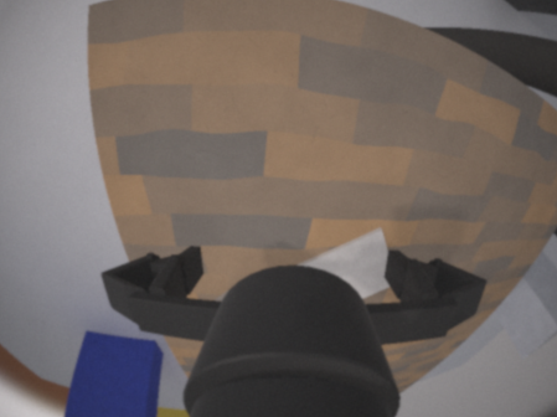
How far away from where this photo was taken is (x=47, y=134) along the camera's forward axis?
84.5 cm

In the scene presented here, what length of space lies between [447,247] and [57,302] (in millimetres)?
2456

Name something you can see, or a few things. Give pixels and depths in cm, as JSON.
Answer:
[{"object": "tile", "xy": [357, 262], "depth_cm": 26.9}]

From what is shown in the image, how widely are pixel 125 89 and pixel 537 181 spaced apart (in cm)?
48.7

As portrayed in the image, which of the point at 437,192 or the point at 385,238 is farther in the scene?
the point at 385,238

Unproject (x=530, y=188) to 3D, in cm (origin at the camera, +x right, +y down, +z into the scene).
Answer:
(35.1, -3.5, 24.1)

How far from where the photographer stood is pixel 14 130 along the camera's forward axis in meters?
0.78

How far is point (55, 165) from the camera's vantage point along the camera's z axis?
93.3cm

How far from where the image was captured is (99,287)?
55.48 inches

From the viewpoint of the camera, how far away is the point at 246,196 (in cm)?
21.5

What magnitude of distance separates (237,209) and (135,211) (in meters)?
0.10

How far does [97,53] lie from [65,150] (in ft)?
3.83

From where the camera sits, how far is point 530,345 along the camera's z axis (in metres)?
0.60

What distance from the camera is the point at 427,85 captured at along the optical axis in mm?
170

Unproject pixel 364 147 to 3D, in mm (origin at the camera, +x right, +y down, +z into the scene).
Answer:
(69, -50, 199)

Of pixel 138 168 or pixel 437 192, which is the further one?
pixel 437 192

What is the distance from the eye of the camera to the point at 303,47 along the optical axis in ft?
0.50
